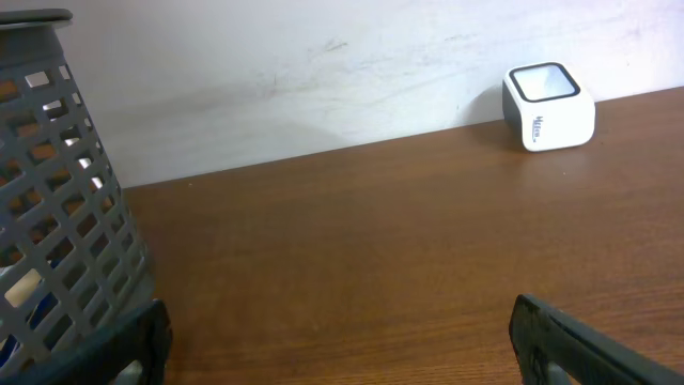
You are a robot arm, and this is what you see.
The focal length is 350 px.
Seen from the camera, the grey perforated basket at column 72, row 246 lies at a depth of eleven inches.
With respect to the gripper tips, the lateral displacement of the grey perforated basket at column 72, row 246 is nine inches left.
